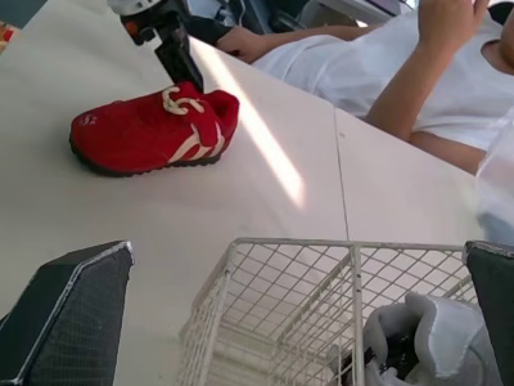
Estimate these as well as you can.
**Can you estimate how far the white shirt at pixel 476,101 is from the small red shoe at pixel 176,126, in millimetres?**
Roughly 614 mm

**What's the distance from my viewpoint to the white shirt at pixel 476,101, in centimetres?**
Roughly 84.5 cm

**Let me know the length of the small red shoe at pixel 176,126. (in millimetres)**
Roughly 154 mm

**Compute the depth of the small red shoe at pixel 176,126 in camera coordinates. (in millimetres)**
Roughly 438 mm

